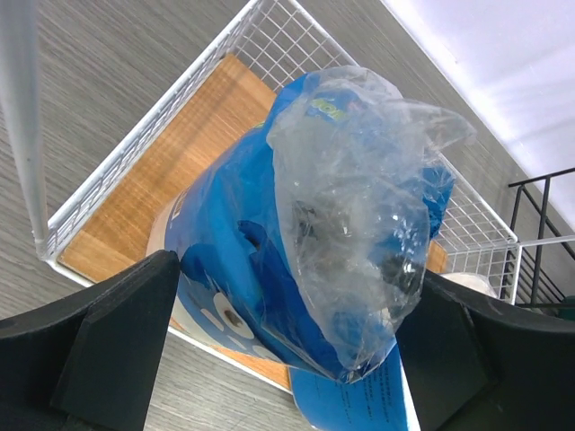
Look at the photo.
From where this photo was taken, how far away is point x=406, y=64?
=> 42.2 centimeters.
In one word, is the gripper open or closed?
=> Open
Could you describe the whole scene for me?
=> A blue plastic package with a crumpled translucent end is in the middle, with dark gripper fingers on either side. Below it is a white wire basket with a flat brown base, standing on a grey wood-grain floor. A plain white surface and some black wire framing can be seen at the right.
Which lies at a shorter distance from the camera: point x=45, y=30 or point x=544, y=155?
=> Point x=45, y=30.
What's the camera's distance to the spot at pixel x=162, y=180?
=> 23.0 centimeters.
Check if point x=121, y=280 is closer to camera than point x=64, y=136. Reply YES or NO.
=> YES.
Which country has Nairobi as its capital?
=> Nairobi is the capital of Kenya.
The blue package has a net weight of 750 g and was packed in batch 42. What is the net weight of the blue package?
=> 750 g
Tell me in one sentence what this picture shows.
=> A shiny blue plastic package with a cloudy, see-through end sits between two dark gripper fingers, above a white wire basket.
